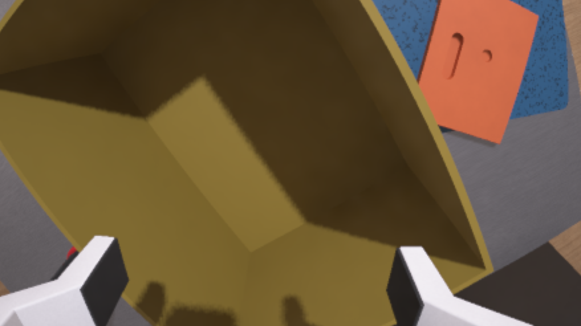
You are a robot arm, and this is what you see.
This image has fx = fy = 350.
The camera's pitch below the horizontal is 69°.
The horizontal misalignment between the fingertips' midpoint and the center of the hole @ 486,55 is 24 cm.
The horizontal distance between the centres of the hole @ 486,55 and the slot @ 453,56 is 4 cm.
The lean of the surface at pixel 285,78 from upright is 90°.
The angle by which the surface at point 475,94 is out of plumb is 90°.
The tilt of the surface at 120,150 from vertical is 0°.
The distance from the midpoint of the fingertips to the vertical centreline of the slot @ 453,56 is 19 cm.
